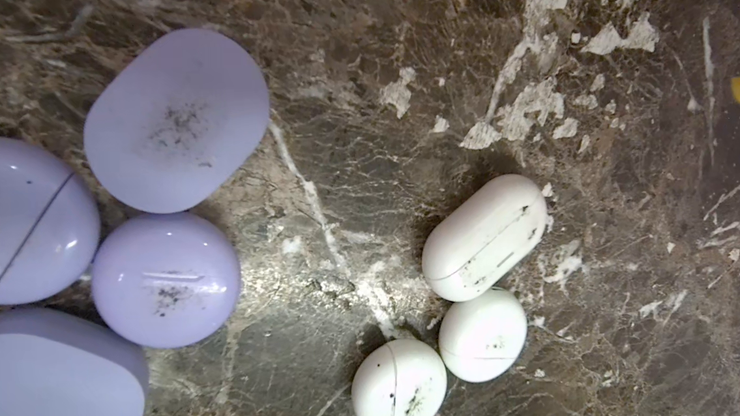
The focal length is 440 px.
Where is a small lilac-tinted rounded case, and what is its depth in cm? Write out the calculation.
Position in the image: (178, 115)
Opposite edges: (109, 190), (246, 53)
Span in the image = √((246 - 109)² + (190 - 53)²) = 194 px
True span ≈ 5.8 cm
Distance from the camera = focal length × true span / span in the image = 440 × 5.8 / 194 = 13.2 cm
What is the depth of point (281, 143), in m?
0.172
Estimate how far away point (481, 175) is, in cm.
21.2
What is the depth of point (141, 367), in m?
0.164
